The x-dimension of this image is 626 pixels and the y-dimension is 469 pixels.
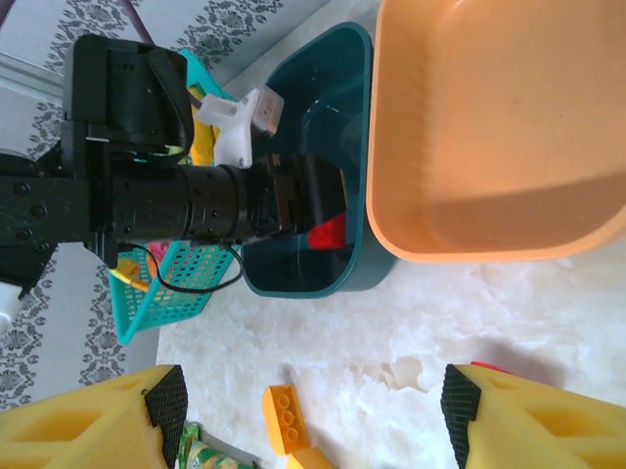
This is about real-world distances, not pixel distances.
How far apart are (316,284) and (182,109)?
213mm

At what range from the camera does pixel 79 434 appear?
70 millimetres

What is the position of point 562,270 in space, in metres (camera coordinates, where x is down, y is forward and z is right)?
(0.020, 0.238, 0.156)

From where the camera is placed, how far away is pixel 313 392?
378 mm

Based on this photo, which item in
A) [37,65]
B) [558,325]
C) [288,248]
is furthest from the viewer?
[37,65]

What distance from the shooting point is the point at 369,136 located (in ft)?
0.956

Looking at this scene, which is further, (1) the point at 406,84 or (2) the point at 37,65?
(2) the point at 37,65

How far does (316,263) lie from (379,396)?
0.144 m

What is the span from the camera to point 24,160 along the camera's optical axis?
19.7 centimetres

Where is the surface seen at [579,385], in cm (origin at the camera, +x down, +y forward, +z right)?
(8.6, 22.2, 15.5)

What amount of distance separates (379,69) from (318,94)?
0.143m

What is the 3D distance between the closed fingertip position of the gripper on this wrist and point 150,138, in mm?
199

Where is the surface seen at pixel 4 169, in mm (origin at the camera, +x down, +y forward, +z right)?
(-35, 191, -155)

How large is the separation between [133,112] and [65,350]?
0.570 meters

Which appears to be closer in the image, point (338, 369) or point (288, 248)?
point (338, 369)

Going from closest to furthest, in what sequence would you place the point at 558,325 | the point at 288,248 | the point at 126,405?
the point at 126,405, the point at 558,325, the point at 288,248

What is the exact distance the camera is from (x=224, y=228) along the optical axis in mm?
285

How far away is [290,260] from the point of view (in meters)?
0.421

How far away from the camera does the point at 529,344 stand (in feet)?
0.802

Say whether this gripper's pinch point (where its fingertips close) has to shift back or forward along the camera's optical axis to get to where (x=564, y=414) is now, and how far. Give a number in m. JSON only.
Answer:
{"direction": "back", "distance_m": 0.023}

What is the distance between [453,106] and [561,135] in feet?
0.293

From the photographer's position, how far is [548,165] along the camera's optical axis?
251 mm

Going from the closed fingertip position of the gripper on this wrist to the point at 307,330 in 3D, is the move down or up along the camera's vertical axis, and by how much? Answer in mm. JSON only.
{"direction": "down", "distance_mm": 60}

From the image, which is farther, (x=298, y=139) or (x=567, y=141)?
(x=298, y=139)

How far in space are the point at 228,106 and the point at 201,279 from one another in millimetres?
267

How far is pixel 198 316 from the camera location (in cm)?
58.6

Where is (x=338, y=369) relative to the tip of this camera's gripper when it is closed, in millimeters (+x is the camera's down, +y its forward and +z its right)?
(88, 266, 23)
